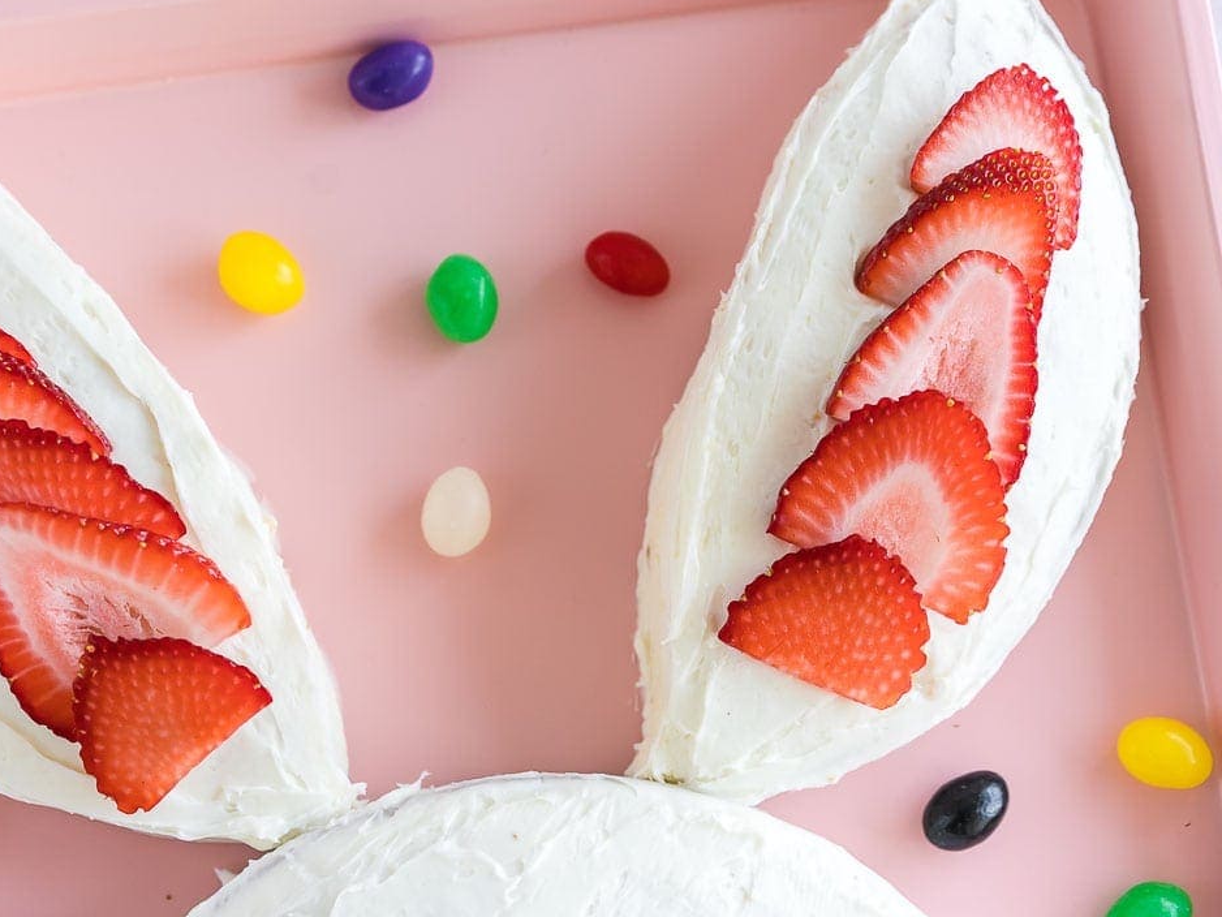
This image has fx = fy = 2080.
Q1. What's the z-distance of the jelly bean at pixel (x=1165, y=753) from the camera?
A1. ~46.2 cm

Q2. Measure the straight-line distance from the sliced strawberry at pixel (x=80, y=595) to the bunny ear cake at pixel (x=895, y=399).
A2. ~17.6 cm

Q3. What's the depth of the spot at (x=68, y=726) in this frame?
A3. ~44.2 cm

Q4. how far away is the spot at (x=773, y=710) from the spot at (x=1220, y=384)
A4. ~12.7 cm

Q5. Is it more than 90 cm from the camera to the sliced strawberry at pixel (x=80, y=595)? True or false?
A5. false

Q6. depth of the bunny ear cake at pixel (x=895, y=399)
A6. ~43.5 cm

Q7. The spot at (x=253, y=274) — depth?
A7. ~47.8 cm

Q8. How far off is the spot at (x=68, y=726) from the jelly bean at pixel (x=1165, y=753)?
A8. ~24.2 cm

